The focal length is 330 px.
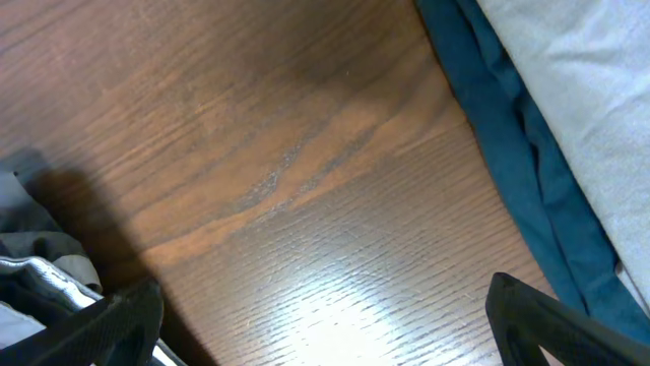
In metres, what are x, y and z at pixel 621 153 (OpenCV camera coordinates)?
(0.155, -0.015, 0.170)

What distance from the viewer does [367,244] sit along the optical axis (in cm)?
21.5

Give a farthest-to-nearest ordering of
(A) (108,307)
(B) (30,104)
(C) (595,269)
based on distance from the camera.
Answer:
(B) (30,104), (C) (595,269), (A) (108,307)

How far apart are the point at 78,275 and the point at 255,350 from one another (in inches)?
4.86

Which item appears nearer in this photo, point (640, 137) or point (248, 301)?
point (640, 137)

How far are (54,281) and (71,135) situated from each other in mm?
107

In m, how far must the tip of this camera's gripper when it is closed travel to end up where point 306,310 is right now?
0.139

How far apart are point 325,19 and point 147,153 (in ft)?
0.499

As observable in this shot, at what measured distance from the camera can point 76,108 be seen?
23.7 centimetres

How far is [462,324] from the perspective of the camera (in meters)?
0.209

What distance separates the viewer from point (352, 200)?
0.703 feet

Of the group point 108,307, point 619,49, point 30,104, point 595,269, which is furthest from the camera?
point 30,104

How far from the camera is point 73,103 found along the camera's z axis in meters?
0.237

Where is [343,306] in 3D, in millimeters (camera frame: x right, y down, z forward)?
(14, 83, 219)

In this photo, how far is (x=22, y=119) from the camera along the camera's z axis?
0.243 metres

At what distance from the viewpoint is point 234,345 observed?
23.2 centimetres

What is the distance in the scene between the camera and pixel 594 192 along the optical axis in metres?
0.180

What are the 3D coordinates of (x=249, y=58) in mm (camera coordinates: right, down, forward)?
(-48, -82, 218)

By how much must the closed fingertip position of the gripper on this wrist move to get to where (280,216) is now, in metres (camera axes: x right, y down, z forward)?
(-0.027, -0.012, 0.127)

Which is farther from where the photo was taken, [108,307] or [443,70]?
[443,70]

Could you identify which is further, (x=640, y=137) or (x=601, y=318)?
(x=601, y=318)

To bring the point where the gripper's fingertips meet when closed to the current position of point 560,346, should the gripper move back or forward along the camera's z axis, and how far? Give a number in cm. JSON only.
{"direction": "back", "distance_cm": 3.2}

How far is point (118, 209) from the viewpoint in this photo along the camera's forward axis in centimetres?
23.8

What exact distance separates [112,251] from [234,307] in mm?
101

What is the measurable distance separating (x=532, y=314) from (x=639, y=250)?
6.46 inches

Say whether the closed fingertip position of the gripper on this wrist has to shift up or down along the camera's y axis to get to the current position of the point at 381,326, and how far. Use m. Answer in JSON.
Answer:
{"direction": "down", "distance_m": 0.061}

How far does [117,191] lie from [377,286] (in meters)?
0.196
